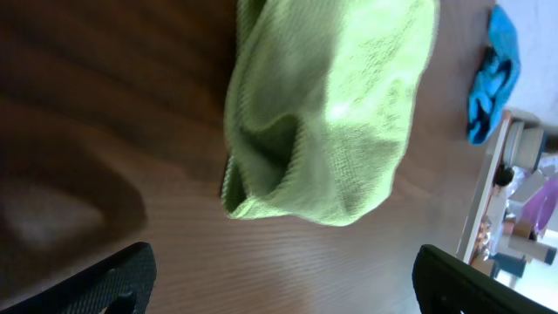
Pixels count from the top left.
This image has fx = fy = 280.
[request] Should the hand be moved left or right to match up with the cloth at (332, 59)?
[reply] right
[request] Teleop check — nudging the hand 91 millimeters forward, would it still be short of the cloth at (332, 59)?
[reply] no
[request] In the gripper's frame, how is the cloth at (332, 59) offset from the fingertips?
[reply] right 22 millimeters, then up 57 millimeters, then forward 51 millimeters
